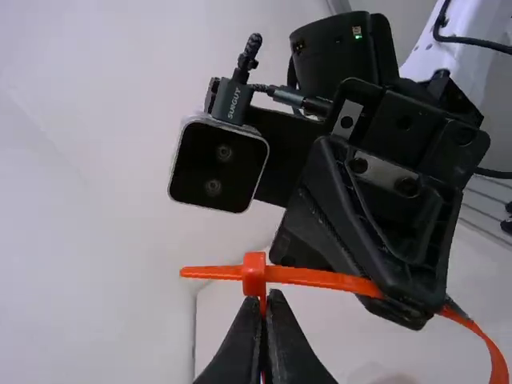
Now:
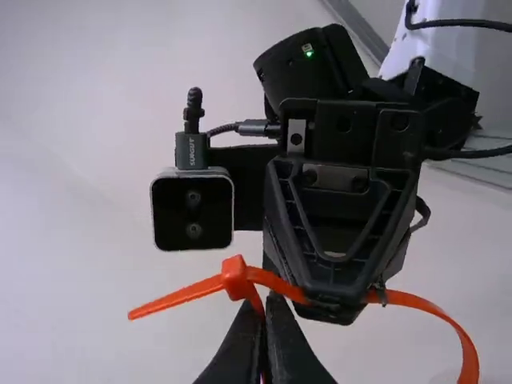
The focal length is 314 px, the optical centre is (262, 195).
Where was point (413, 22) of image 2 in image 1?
[441, 34]
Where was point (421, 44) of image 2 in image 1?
[448, 57]
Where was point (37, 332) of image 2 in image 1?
out of view
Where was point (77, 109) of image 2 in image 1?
[36, 25]
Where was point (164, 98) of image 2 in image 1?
[143, 43]
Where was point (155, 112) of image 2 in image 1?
[130, 56]
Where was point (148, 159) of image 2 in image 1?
[111, 105]
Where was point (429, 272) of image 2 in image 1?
hidden
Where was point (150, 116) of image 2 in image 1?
[124, 59]
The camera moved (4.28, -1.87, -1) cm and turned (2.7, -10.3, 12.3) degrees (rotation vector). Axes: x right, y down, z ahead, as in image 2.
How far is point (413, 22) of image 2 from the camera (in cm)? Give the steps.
Match in image 1: (441, 34)
Lens distortion: small
With the camera's turn undone = (441, 34) rotated by (-2.7, 10.3, -12.3) degrees = (475, -9)
Disparity in x = 475 - 413 = 62 px
Pixels from centre = 475 - 262 = 213 px
Depth = (focal length * move right - pixels from centre * move ahead) / disparity = (314 * 4.28 - 213 * (-1)) / 62 = (1343.92 - (-213)) / 62 = 1556.92 / 62 = 25.1 cm
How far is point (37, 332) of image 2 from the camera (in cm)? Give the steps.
Match in image 1: out of view, so can't triangulate
Depth by eye ~ 56.3 cm
